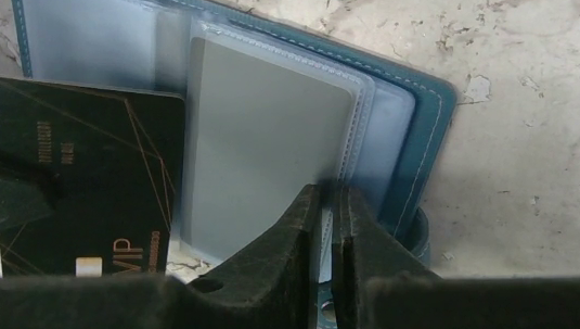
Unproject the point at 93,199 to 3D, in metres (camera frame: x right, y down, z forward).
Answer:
(-0.065, 0.011, 0.168)

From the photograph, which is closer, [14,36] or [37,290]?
[37,290]

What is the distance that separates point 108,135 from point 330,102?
73 millimetres

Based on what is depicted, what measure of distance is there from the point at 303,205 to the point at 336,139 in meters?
0.030

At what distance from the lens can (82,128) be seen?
15.6cm

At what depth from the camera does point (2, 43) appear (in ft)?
0.673

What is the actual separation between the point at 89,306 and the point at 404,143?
0.113m

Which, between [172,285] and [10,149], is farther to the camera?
[10,149]

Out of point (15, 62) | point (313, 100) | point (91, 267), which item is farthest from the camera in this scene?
point (15, 62)

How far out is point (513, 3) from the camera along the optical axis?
0.356ft

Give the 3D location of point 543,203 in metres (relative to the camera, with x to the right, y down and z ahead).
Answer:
(0.073, 0.011, 0.128)

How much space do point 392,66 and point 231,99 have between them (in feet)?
0.176

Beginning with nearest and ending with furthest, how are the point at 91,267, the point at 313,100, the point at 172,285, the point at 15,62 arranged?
the point at 172,285 → the point at 313,100 → the point at 91,267 → the point at 15,62

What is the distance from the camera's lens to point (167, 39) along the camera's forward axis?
156 mm

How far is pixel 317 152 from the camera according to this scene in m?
0.148

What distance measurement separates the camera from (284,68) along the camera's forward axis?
0.464ft

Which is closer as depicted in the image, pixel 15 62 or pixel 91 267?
pixel 91 267

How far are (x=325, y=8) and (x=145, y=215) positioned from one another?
96mm

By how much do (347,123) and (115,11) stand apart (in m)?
0.086

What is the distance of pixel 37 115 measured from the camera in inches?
5.96

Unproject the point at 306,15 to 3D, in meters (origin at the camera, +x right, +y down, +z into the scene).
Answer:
(0.005, -0.044, 0.136)

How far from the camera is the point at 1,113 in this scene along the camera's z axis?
0.149 metres

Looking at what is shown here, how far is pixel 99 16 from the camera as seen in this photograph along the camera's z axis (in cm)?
16.4
